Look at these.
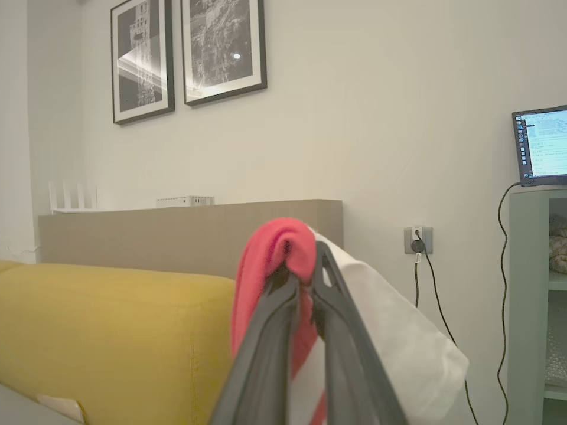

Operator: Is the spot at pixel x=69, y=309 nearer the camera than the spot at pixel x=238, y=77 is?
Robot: yes
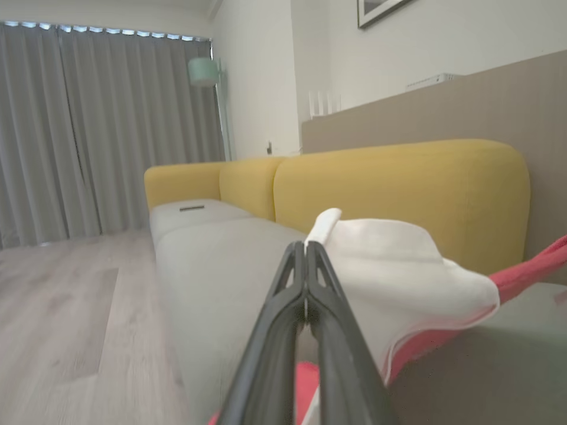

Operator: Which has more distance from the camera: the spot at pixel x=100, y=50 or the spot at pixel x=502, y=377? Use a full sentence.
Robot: Of the spot at pixel x=502, y=377 and the spot at pixel x=100, y=50, the more remote from the camera is the spot at pixel x=100, y=50.
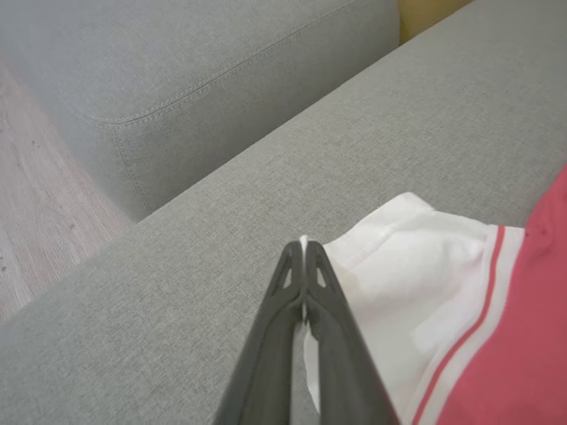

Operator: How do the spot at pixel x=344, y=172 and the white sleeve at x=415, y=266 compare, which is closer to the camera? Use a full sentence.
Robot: Checking the spot at pixel x=344, y=172 against the white sleeve at x=415, y=266, the one with less depth is the white sleeve at x=415, y=266.
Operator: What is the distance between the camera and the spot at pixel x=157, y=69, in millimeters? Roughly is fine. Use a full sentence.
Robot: As far as I can tell, the spot at pixel x=157, y=69 is 344 millimeters from the camera.
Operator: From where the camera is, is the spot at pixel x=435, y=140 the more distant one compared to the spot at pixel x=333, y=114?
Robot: no
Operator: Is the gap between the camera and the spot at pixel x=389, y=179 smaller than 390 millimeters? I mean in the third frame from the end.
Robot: no
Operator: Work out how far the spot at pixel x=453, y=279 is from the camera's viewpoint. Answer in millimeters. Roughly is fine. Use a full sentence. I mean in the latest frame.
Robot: The spot at pixel x=453, y=279 is at a depth of 140 millimeters.
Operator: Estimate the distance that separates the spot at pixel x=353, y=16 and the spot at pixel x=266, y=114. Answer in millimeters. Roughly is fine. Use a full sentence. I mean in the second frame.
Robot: The direct distance between the spot at pixel x=353, y=16 and the spot at pixel x=266, y=114 works out to 931 millimeters.
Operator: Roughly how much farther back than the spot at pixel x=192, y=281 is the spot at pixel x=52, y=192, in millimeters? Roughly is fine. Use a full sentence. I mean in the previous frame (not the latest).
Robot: The depth gap between the spot at pixel x=192, y=281 and the farther spot at pixel x=52, y=192 is 2205 millimeters.
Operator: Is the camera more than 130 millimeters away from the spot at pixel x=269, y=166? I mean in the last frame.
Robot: yes
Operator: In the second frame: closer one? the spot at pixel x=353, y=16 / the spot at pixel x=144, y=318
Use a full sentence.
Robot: Of the spot at pixel x=353, y=16 and the spot at pixel x=144, y=318, the shallower in depth is the spot at pixel x=144, y=318.
